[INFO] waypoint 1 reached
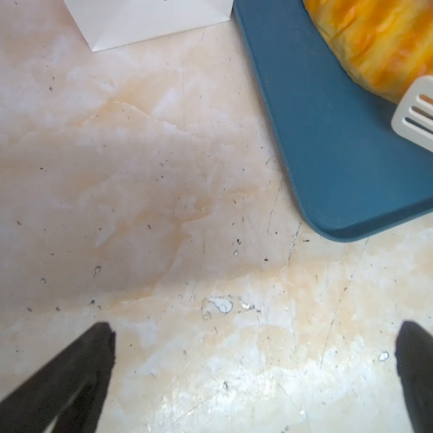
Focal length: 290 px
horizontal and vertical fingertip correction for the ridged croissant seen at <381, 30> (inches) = right: 3.7, up: 3.1
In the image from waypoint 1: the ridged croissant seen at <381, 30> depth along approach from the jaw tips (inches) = 6.8
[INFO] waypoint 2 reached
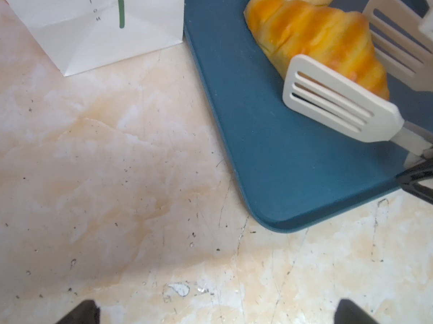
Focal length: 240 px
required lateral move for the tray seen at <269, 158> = right
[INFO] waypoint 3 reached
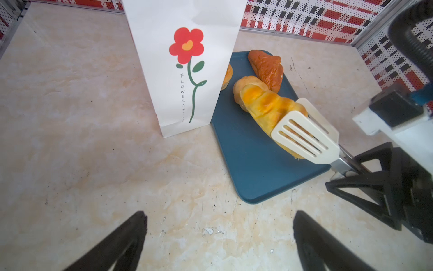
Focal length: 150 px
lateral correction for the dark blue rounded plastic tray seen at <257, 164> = right
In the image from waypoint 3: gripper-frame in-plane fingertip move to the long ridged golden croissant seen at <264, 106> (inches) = right: 2.7, up: 0.8
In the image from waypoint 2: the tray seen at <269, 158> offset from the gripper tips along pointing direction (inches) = 5.6
